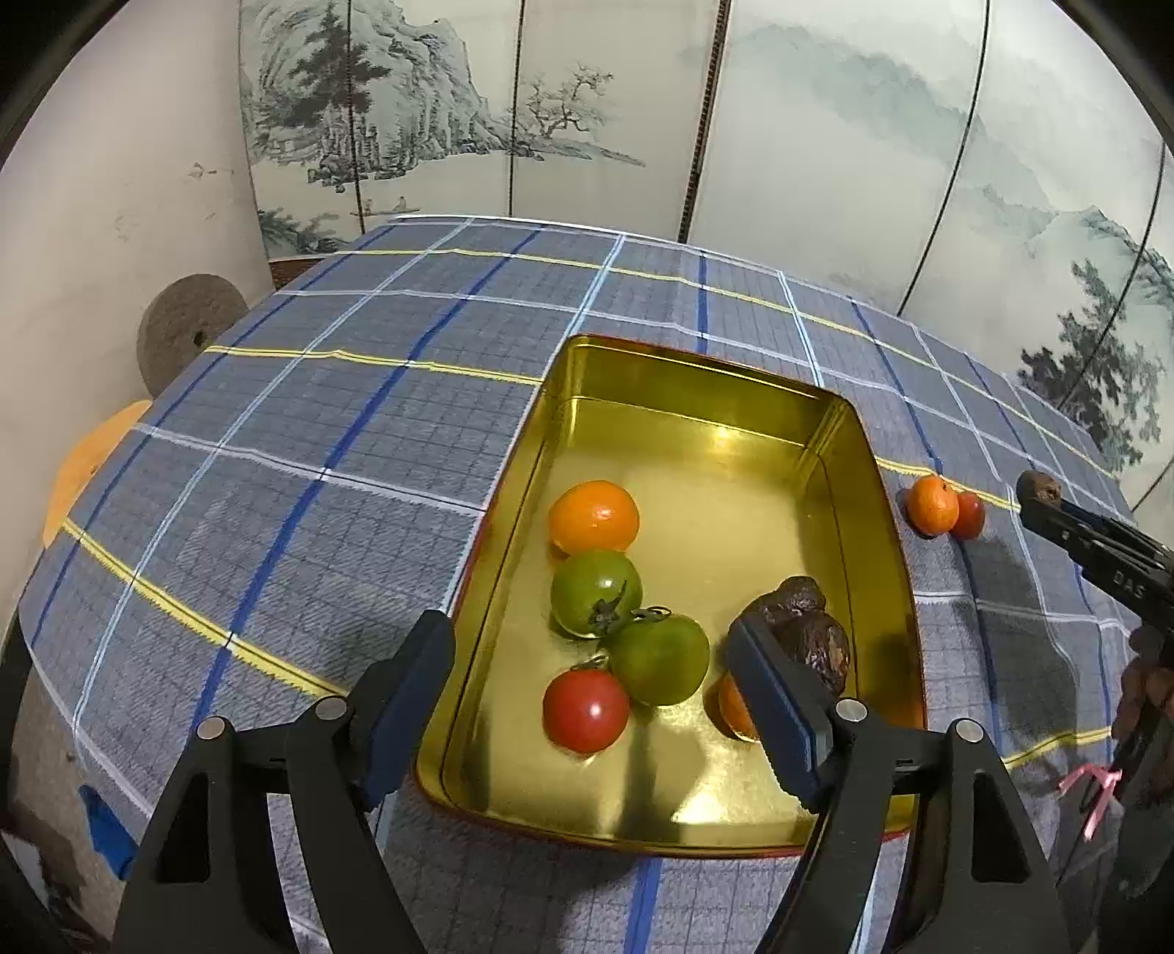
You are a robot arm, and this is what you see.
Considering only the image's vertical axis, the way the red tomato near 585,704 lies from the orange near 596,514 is down.
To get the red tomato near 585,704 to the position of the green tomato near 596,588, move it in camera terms 0.4 cm to the right, 3.6 cm up and 2.3 cm forward.
